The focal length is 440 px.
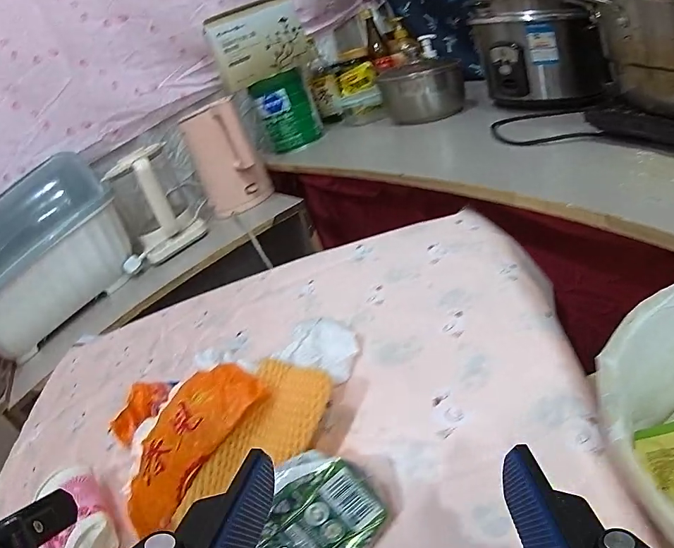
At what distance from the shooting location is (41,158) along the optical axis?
0.84 meters

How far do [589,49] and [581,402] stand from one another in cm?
70.1

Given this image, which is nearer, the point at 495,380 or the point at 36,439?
the point at 495,380

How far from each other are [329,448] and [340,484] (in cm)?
7.3

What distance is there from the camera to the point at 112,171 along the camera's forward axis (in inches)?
31.92

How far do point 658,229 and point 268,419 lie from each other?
36.4 cm

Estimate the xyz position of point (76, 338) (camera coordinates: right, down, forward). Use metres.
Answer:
(-0.500, 0.099, 0.723)

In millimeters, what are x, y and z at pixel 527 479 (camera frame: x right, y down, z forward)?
(44, 47, 86)

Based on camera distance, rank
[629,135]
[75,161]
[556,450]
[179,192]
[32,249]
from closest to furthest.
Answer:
[556,450] < [629,135] < [32,249] < [75,161] < [179,192]

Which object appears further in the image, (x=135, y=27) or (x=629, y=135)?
(x=135, y=27)

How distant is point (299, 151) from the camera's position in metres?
0.97

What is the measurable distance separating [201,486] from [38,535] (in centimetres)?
12.3

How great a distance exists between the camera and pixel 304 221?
0.87 m

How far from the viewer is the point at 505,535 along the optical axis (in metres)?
0.19

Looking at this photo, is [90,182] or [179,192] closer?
[90,182]

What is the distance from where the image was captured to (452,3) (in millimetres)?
1025

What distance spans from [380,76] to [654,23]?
567 mm

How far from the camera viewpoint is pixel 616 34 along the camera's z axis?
42.9 centimetres

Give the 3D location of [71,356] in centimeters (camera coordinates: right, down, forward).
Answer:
(-44.3, 11.5, 62.0)

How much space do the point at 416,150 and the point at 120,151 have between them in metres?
0.72

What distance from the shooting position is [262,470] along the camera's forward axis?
0.10 m

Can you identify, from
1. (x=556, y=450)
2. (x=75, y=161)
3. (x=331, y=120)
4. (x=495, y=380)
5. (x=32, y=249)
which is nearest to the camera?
(x=556, y=450)

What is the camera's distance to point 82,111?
33.93 inches
